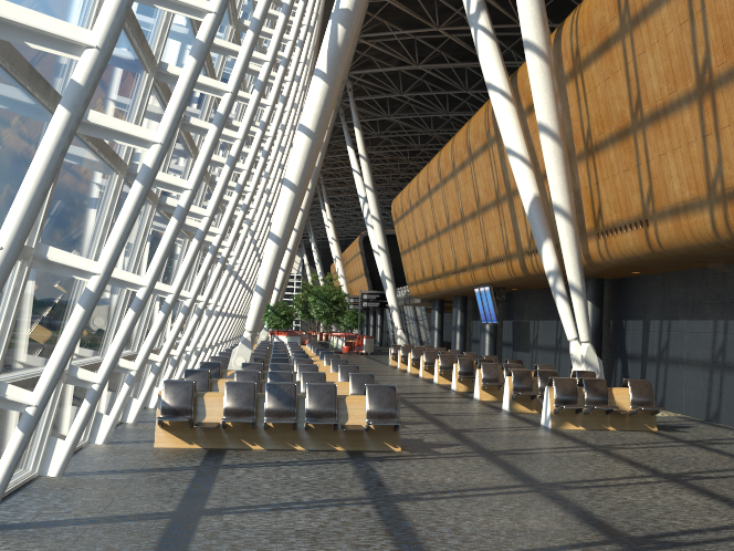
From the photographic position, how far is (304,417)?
13.0m

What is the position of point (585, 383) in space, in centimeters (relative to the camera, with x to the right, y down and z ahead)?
(379, 187, 1674)

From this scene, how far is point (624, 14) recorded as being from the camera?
16.8 meters

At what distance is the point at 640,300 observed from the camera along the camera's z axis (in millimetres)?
22786

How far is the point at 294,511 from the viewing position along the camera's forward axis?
8.64m

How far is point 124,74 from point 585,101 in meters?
12.1

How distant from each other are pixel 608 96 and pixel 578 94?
159cm

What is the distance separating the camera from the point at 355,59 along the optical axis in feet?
186

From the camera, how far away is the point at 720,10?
1354cm

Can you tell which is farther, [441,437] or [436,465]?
[441,437]

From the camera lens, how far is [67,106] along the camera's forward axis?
504 cm

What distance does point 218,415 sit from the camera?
42.4ft

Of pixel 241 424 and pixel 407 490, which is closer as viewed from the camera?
pixel 407 490

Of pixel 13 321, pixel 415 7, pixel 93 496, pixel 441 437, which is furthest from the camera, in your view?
pixel 415 7

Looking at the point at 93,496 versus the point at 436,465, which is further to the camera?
the point at 436,465

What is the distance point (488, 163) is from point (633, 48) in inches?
457

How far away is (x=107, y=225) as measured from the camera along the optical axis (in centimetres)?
1040

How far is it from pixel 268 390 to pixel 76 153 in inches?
211

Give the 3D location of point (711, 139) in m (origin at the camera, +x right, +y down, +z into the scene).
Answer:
(5.14, -2.02, 14.53)

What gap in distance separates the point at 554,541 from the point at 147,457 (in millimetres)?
5834

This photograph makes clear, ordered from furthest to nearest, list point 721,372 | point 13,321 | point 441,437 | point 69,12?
point 721,372
point 441,437
point 13,321
point 69,12

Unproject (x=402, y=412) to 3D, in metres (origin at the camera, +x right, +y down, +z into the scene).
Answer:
(0.70, 2.66, 18.86)

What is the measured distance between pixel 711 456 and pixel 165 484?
7.69 meters
